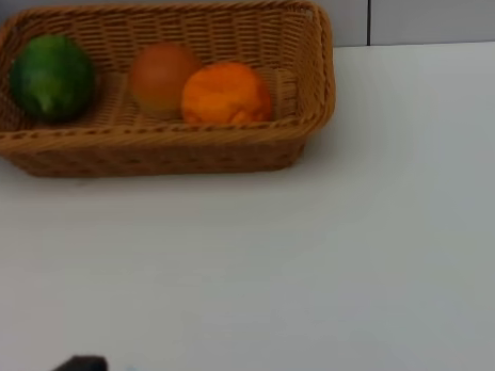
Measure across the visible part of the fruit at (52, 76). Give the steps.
Real size ≈ 7.4 cm
Opposite edges: (52, 35), (52, 122)
Size in pixels = 122 - 35 = 87 px
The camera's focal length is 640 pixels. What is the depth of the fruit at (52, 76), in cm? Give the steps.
Distance from the camera = focal length × real size / size in pixels = 640 × 7.4 / 87 = 54.4 cm
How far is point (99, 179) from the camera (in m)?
0.545
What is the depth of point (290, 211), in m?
0.514
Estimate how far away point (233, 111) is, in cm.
51.3
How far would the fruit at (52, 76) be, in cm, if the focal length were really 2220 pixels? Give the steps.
Distance from the camera = focal length × real size / size in pixels = 2220 × 7.4 / 87 = 188.8 cm
